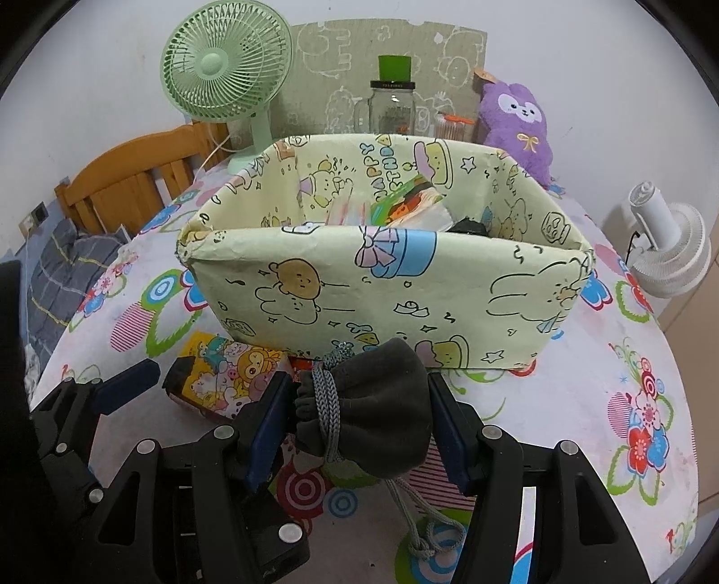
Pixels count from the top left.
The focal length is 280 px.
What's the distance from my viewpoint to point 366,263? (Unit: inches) As far as I can tell, point 366,263 is 4.0 inches from the camera.
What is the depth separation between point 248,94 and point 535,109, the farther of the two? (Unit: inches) From the camera, point 535,109 is more distant than point 248,94 by 1.8 inches.
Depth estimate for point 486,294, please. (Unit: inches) The z-distance from the camera to point 486,294 is 4.2 inches.
